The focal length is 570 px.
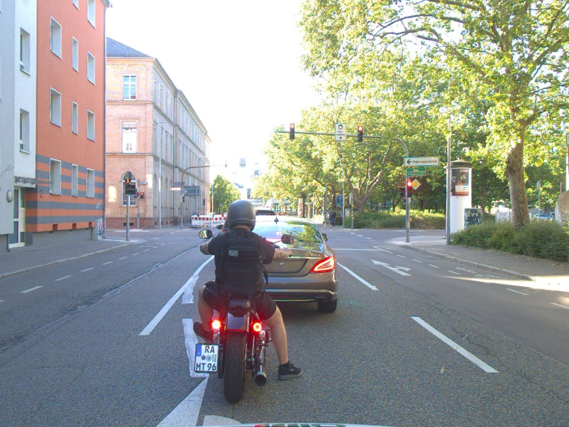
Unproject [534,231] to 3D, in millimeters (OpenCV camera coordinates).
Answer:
(8048, 553, 18715)

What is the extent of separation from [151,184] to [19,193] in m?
26.9

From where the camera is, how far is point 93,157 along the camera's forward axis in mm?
28929

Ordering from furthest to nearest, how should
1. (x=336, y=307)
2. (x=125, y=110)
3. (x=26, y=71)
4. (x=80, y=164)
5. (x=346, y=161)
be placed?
(x=346, y=161), (x=125, y=110), (x=80, y=164), (x=26, y=71), (x=336, y=307)

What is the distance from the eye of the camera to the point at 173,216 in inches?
2342

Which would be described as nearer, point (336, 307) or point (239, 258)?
point (239, 258)

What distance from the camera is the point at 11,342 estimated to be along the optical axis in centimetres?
696

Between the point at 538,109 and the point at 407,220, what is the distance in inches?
1152

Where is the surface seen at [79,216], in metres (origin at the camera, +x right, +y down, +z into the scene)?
(-9.62, 0.13, 26.69)

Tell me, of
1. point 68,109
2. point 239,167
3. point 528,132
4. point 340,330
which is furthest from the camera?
point 239,167

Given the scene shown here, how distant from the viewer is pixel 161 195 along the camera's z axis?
5335 centimetres

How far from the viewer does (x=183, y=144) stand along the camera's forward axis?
214ft

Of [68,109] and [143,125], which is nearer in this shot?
[68,109]

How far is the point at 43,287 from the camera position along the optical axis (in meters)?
11.9

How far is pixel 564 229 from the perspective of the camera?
16.9m

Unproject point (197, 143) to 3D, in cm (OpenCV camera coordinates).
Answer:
(-1213, -929, 7946)

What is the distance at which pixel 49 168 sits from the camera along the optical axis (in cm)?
2287

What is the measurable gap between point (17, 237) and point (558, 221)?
18561 mm

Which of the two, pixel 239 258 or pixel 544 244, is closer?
pixel 239 258

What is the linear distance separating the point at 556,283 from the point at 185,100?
5495cm

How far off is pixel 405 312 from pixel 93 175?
23564mm

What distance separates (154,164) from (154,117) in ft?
12.5

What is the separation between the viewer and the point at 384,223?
53.4 meters
